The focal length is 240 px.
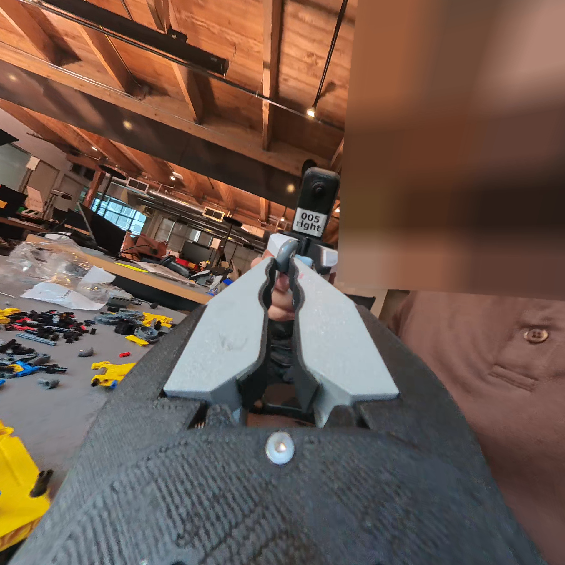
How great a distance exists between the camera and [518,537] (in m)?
0.04

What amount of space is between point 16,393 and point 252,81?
4.12 metres

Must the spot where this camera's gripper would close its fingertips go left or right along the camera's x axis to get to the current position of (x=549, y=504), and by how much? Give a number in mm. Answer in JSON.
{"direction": "right", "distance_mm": 135}

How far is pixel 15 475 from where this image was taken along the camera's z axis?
0.356ft

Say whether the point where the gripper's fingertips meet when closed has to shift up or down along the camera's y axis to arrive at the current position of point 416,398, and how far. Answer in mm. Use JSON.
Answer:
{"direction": "down", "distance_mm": 46}

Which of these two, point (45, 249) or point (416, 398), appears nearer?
point (416, 398)

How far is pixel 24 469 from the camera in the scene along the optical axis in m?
0.11

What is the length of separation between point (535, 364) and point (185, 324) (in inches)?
8.52

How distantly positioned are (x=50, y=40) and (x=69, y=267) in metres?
5.68

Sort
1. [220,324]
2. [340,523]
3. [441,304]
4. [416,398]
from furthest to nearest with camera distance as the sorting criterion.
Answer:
[441,304] > [220,324] > [416,398] > [340,523]

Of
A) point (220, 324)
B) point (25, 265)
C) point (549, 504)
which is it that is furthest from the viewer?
point (25, 265)

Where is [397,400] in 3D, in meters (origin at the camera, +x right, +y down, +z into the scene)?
(0.030, 0.031, 0.063)

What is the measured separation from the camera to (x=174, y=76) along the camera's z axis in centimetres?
354.1

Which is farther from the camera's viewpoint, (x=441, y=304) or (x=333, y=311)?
(x=441, y=304)

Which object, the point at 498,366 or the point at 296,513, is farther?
the point at 498,366

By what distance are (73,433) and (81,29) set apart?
4942 mm

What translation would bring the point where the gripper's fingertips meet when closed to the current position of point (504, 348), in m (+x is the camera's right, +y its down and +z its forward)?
(0.165, 0.064, 0.023)

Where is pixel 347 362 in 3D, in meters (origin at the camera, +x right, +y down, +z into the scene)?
(0.020, 0.024, 0.072)

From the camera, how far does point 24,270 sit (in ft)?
1.55

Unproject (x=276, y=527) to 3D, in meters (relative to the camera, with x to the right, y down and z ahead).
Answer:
(-0.001, 0.041, 0.040)

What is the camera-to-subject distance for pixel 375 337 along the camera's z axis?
8.1 cm

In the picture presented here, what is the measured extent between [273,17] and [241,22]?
1.806 feet

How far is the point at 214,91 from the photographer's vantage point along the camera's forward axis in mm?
3611

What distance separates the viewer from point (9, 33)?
367.7cm

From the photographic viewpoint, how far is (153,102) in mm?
3999

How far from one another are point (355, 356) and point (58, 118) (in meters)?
6.45

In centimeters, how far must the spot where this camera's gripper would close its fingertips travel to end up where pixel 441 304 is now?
19.4
